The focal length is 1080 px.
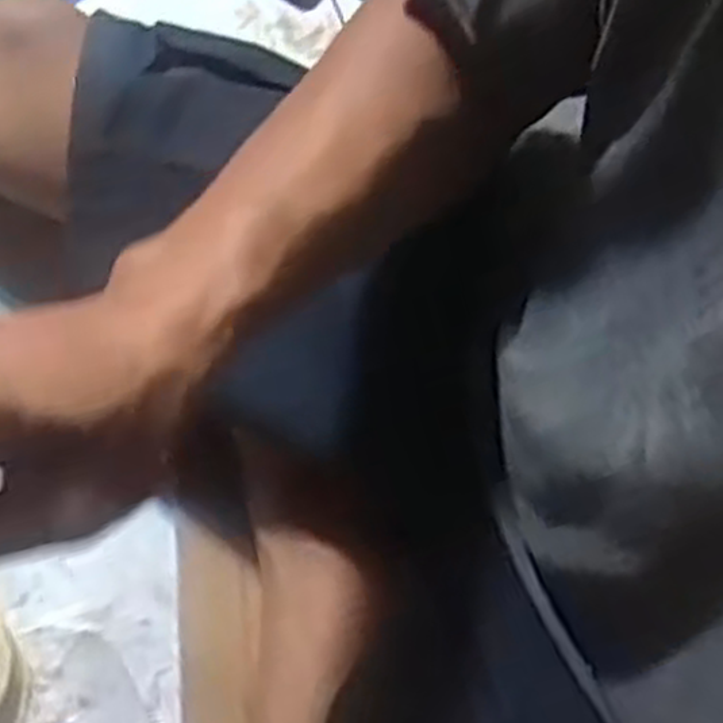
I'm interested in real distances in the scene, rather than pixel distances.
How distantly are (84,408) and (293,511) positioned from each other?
264 millimetres

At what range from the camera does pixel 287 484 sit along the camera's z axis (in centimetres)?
55.7

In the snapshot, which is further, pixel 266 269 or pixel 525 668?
pixel 525 668

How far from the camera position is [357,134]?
0.41 meters

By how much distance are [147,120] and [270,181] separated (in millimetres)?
184

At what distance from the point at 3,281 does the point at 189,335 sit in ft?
1.19

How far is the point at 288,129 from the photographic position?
0.42 metres

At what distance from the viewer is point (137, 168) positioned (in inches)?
21.81

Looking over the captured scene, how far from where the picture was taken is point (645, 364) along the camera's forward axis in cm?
40.0

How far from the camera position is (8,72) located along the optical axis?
1.897 ft

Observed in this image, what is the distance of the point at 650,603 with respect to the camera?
42.3 centimetres

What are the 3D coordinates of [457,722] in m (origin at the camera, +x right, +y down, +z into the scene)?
(0.038, 0.152, 0.510)

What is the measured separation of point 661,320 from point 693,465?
0.168 ft

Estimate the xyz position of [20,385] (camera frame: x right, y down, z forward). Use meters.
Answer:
(-0.096, 0.007, 0.302)

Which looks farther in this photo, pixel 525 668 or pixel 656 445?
pixel 525 668

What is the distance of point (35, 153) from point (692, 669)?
401mm

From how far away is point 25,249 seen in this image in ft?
2.17

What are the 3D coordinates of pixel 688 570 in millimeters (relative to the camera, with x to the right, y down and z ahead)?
(104, 66, 393)

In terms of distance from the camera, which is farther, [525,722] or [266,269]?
[525,722]

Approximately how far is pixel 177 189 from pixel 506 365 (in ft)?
0.63

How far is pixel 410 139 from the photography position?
0.42m
